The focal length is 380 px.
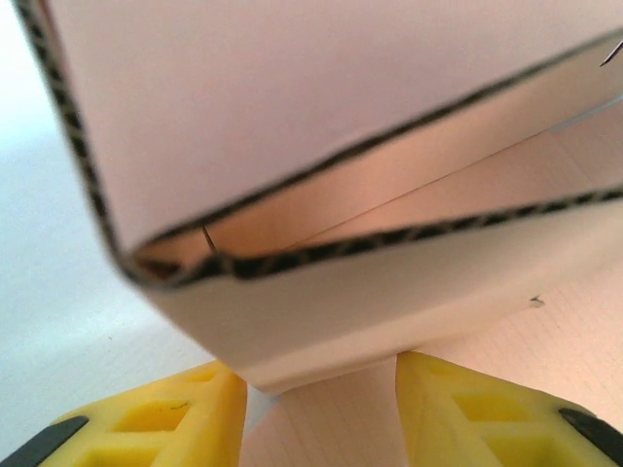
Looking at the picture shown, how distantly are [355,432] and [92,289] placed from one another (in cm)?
9.0

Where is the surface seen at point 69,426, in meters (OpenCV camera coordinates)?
(-0.040, 0.032, 0.063)

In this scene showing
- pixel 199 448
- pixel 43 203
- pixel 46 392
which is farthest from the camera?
pixel 43 203

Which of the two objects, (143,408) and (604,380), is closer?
(143,408)

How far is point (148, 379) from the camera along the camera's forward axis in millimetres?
110

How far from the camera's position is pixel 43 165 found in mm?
131

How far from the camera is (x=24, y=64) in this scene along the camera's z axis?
0.479ft

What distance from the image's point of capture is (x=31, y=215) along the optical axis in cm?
12.5

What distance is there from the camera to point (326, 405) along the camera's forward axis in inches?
4.39

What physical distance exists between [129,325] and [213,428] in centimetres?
6.0

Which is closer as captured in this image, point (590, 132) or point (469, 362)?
point (469, 362)

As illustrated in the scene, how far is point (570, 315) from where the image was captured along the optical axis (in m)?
0.128

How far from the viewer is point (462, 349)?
121 mm

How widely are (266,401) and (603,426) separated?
3.14 inches

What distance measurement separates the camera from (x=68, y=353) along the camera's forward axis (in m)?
0.110

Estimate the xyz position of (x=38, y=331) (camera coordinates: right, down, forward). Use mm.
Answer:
(-80, 29, 112)

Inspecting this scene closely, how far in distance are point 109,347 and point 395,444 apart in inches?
3.47

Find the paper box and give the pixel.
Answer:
(292, 145)
